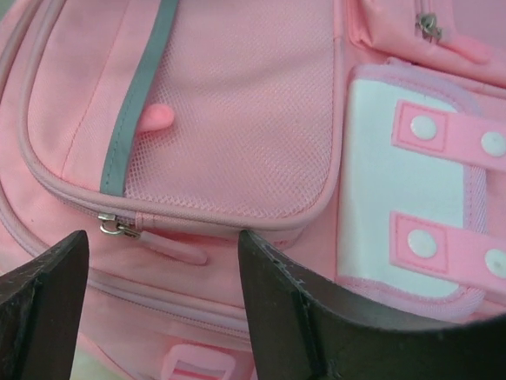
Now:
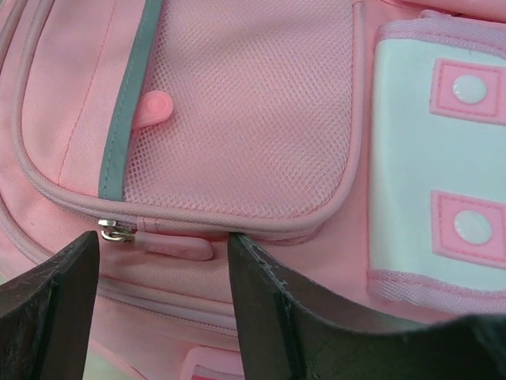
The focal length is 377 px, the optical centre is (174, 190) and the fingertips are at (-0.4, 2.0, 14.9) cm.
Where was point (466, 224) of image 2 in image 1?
[417, 241]
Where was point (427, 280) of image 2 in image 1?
[384, 286]
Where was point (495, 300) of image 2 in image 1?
[437, 305]
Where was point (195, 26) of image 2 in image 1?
[196, 57]
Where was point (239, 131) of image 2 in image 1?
[232, 143]
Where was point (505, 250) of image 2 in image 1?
[446, 264]
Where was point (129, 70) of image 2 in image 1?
[135, 82]
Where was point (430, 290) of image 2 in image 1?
[386, 295]
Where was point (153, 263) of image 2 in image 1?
[146, 258]
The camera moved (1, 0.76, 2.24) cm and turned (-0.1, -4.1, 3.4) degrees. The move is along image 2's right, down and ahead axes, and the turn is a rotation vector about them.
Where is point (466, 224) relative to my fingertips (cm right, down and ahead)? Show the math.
Match in image 1: (417, 241)
Lens distortion: too large to triangulate
Estimated depth ≈ 13.9 cm
Right of the camera = (x - centre x) × depth / focal length = (466 - 174) × 13.9 / 377 = 10.8 cm
Down from the camera = (y - centre y) × depth / focal length = (224 - 190) × 13.9 / 377 = 1.3 cm
Offset = (right, down, depth) - fingertips = (10.8, 1.3, 13.9) - (-0.4, 2.0, 14.9) = (11.2, -0.7, -1.0) cm
Between the fingers? no
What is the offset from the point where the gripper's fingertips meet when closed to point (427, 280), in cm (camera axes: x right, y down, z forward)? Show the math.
Match in image 1: (384, 286)
Lens distortion: too large to triangulate
Estimated depth ≈ 13.8 cm
Right of the camera = (x - centre x) × depth / focal length = (427 - 174) × 13.8 / 377 = 9.3 cm
Down from the camera = (y - centre y) × depth / focal length = (280 - 190) × 13.8 / 377 = 3.3 cm
Offset = (right, down, depth) - fingertips = (9.3, 3.3, 13.8) - (-0.4, 2.0, 14.9) = (9.7, 1.3, -1.1) cm
Between the fingers? no
